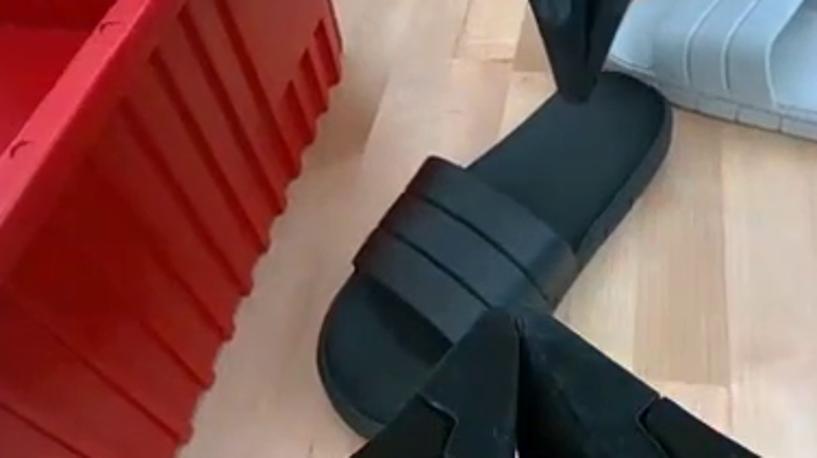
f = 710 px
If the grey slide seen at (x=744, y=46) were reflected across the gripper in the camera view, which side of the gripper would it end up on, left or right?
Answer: left
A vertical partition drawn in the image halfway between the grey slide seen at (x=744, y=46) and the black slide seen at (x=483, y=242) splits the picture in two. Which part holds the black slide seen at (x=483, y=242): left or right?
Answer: left
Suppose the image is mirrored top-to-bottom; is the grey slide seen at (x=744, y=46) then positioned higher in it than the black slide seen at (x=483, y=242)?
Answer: no
